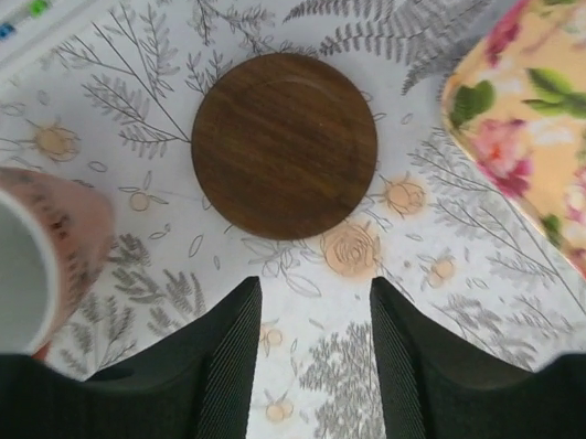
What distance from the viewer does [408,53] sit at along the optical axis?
22.9 cm

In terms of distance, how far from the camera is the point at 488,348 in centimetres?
25.6

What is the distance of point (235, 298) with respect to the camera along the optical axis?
0.12m

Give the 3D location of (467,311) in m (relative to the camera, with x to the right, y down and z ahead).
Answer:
(0.095, 0.050, 0.252)

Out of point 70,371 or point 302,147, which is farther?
point 70,371

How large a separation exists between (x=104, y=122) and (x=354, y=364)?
0.582 feet

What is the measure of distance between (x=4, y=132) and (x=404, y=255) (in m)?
0.20

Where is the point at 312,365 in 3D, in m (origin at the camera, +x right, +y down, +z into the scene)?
(0.011, 0.079, 0.255)

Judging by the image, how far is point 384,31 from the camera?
228mm

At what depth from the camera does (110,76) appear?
9.05 inches

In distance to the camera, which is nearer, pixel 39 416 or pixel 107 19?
pixel 39 416

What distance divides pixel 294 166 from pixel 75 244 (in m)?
0.10

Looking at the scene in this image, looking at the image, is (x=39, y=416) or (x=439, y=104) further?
(x=439, y=104)

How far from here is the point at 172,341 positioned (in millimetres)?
94

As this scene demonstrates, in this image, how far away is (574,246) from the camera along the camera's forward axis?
244 mm

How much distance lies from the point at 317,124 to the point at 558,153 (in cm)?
12.6

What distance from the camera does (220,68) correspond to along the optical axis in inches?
9.04

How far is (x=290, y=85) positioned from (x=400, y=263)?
0.347ft

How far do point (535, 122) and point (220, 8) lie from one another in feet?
0.54

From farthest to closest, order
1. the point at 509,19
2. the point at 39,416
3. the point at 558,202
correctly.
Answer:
1. the point at 558,202
2. the point at 509,19
3. the point at 39,416

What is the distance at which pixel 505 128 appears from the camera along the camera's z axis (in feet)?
0.76

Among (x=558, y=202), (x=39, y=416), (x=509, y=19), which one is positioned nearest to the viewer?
(x=39, y=416)

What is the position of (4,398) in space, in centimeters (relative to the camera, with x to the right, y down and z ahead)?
(-2.0, 1.2, 3.4)
